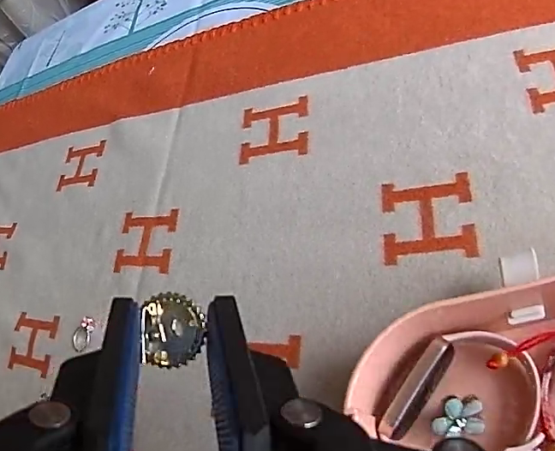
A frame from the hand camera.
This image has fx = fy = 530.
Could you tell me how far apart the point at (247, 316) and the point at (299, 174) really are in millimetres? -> 84 mm
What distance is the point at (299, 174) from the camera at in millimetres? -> 292 mm
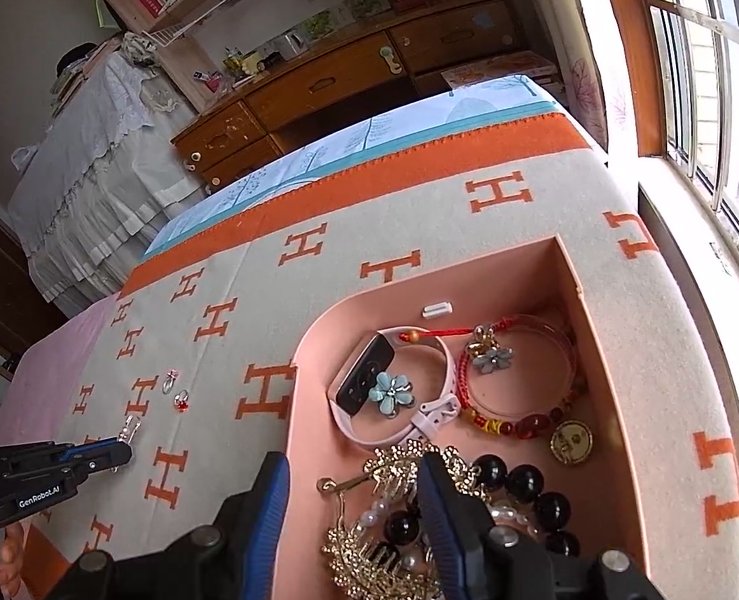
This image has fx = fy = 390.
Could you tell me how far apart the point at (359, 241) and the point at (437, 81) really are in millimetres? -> 904 mm
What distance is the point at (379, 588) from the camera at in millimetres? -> 116 mm
